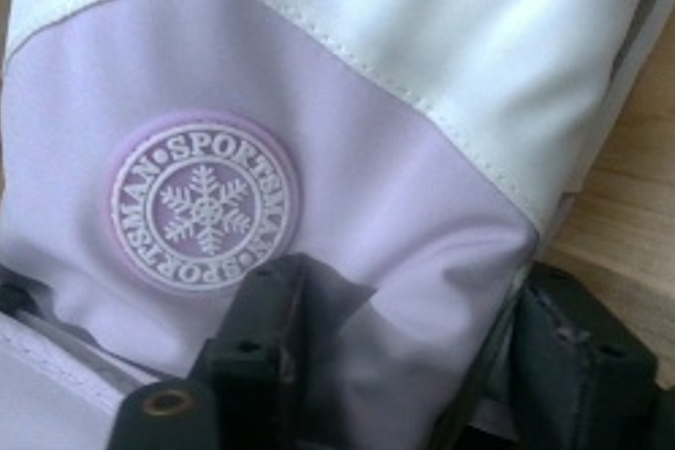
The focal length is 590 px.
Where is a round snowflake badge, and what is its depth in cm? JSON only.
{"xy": [204, 204], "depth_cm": 9.5}
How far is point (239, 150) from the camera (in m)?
0.092
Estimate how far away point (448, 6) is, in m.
0.084
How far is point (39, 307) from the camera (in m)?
0.114
